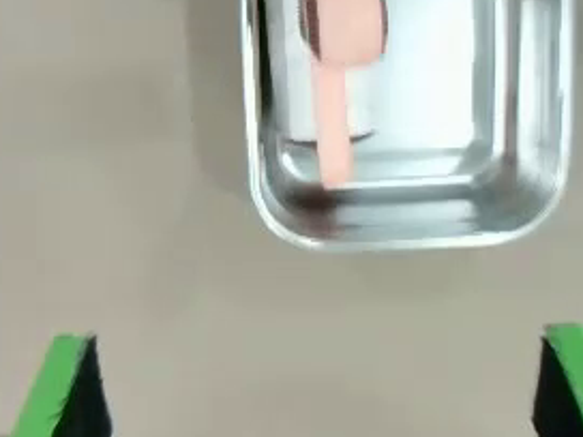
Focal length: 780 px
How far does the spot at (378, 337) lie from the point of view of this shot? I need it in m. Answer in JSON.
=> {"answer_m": 0.380}
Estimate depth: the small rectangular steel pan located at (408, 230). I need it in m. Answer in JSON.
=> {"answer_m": 0.313}
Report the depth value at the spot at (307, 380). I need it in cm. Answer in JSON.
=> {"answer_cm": 38.5}
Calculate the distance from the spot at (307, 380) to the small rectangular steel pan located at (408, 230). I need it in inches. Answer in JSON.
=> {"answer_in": 4.4}
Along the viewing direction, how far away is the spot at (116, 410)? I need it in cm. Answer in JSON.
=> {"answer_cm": 38.6}
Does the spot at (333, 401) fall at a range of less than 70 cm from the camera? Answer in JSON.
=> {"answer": true}
